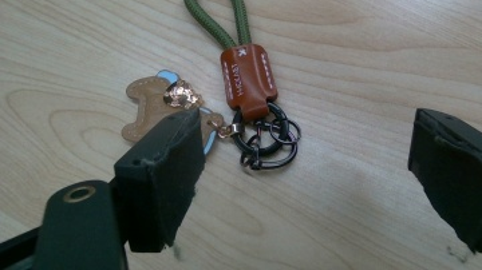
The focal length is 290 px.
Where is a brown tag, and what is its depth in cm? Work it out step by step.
Location: (251, 90)
Endpoints: (225, 88), (271, 76)
Span in pixels = sqrt((271 - 225)**2 + (88 - 76)**2) = 48 px
Real span ~ 2.4 cm
Distance = focal length * real span / span in pixels = 290 * 2.4 / 48 = 14.5 cm
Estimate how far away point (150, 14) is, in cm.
17.7
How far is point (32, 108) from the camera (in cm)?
15.4
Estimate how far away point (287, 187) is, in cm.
13.4
